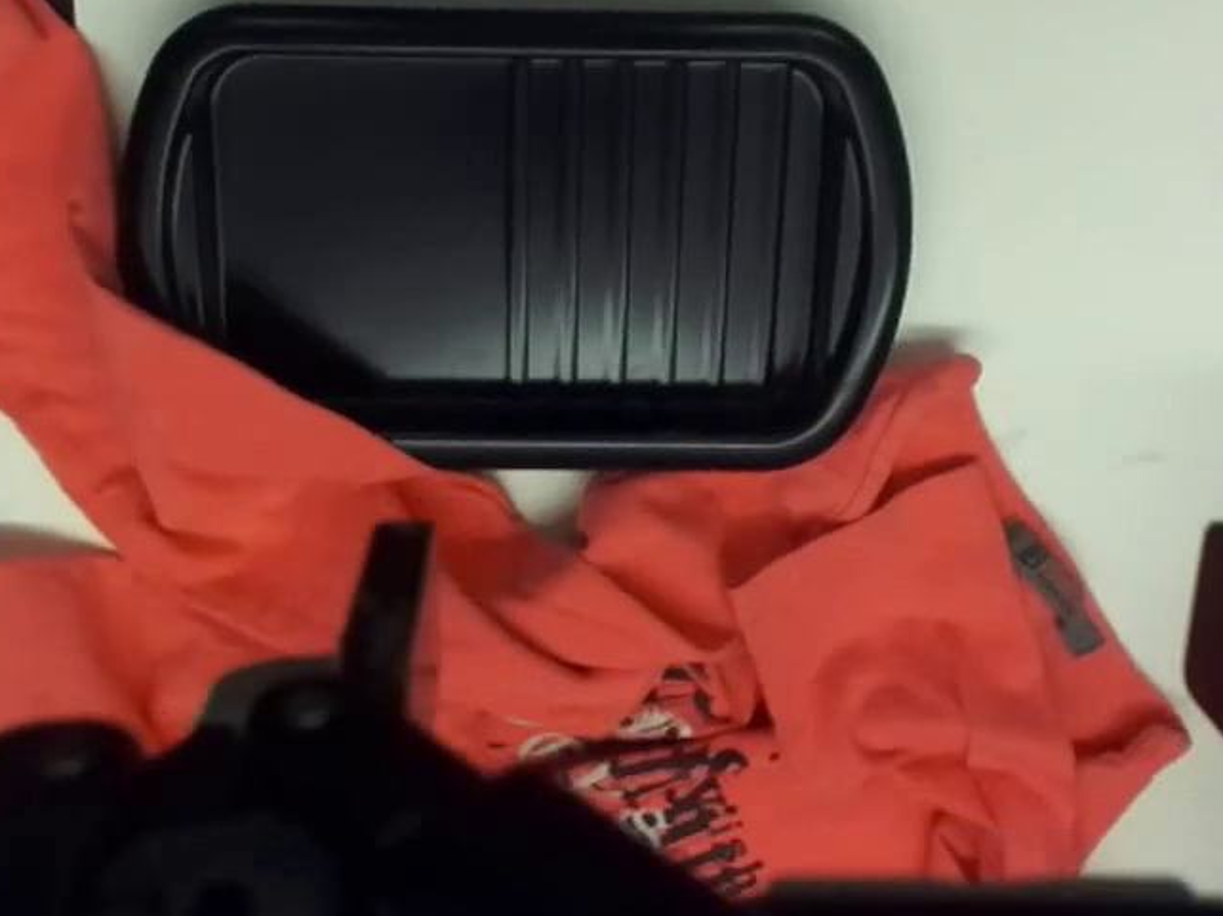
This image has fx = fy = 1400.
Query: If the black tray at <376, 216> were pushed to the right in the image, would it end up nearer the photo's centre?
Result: yes
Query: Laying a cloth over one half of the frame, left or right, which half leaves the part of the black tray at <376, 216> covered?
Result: left
